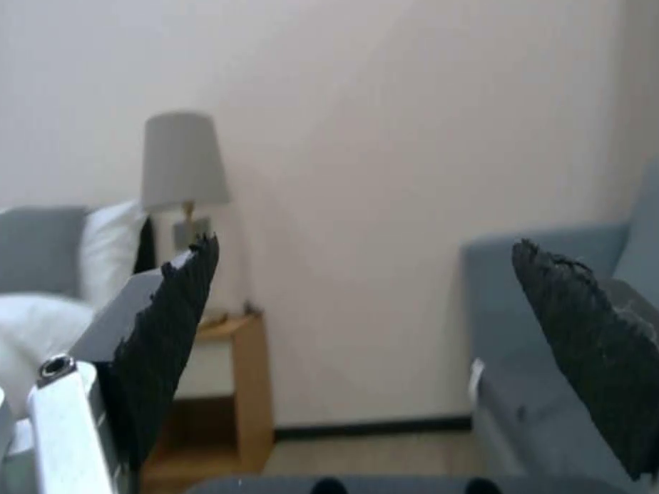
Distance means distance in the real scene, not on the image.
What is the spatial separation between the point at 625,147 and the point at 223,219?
1.603 m

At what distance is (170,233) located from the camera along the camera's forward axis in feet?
5.185

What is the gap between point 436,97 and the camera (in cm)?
137.1

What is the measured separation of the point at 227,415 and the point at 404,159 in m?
1.071

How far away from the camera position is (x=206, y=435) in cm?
144.2

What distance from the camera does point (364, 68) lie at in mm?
1407

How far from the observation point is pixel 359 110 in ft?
4.665

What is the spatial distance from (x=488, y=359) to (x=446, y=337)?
0.975 ft

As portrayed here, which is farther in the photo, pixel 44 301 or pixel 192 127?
pixel 192 127

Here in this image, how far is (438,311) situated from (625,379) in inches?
54.83

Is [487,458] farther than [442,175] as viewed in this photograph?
No

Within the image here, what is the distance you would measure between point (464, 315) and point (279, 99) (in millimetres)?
1019

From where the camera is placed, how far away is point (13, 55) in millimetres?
1617

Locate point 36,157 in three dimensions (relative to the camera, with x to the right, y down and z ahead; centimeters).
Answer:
(-138.0, -31.6, 164.0)

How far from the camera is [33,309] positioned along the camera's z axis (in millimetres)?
968

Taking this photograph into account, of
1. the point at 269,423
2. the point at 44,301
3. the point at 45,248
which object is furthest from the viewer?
the point at 269,423

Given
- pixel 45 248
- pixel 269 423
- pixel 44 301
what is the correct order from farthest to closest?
pixel 269 423
pixel 45 248
pixel 44 301

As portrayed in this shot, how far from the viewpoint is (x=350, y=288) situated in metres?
1.461

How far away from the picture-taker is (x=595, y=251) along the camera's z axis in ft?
3.717

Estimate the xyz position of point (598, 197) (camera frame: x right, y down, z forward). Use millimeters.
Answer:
(1021, -142, 1291)

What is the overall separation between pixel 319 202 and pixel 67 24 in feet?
4.247

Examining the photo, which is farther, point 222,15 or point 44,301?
point 222,15

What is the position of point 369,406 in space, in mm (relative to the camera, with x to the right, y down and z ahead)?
(167, 506, 1455)
